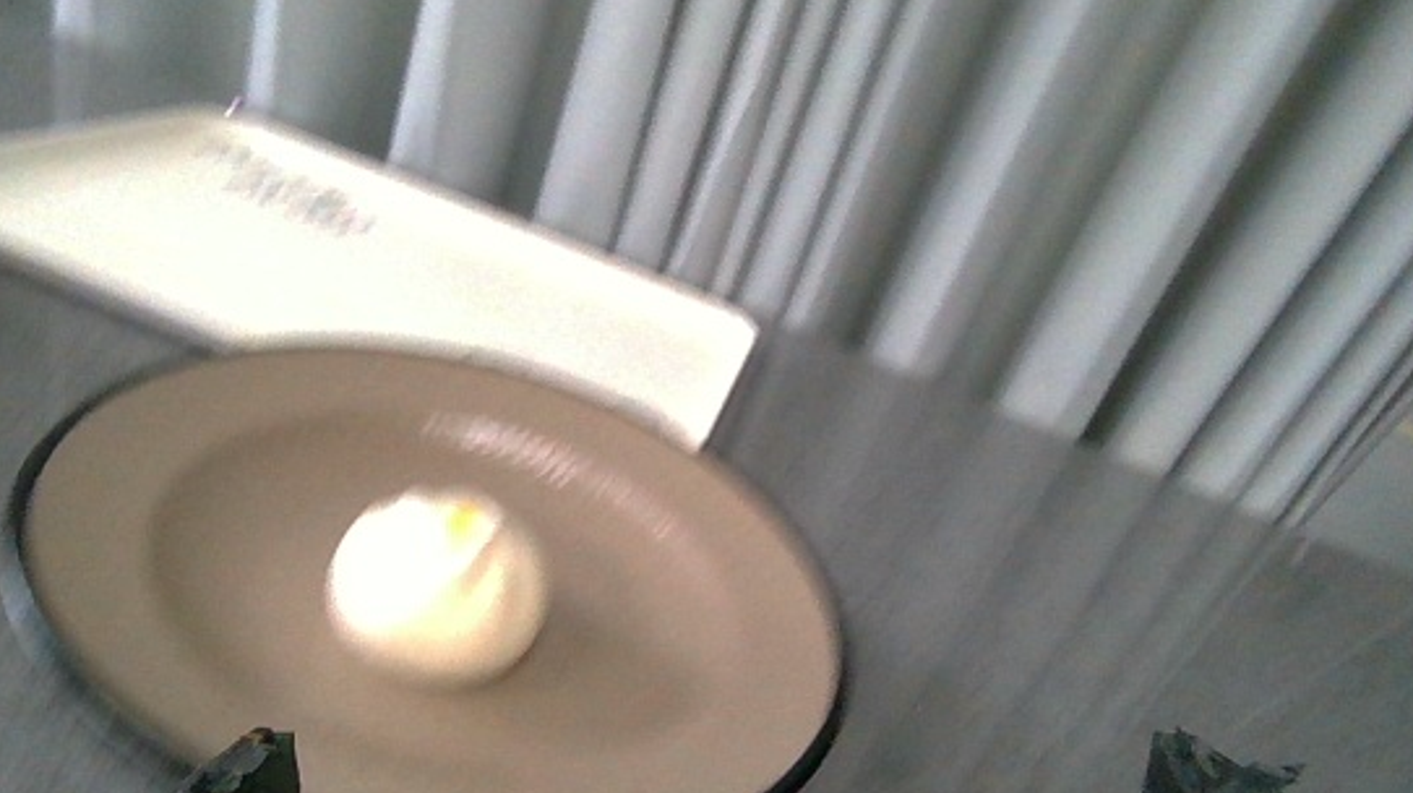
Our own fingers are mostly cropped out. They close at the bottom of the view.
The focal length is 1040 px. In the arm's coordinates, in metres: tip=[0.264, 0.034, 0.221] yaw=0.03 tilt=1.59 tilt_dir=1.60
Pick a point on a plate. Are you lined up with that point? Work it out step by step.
Plate: pixel (186, 509)
Where the gripper would land, going straight down: below the image
Offset right in the image ~ -0.105 m
Offset up in the image ~ 0.174 m
Image right, in the arm's axes = (cos(yaw), sin(yaw)) = (cos(0.03), sin(0.03)) = (1.000, 0.030)
Image up, in the arm's axes = (-sin(yaw), cos(yaw)) = (-0.030, 1.000)
Move = offset right * image right + offset up * image up = -0.105 * (1.000, 0.030) + 0.174 * (-0.030, 1.000) = (-0.110, 0.171) m
Target = tip + move = (0.264, 0.034) + (-0.110, 0.171) = (0.154, 0.205) m
Length of the move = sqrt((-0.110)**2 + 0.171**2) = 0.203 m
Lined up (within 0.02 m)? 0.203 >= 0.02, so no
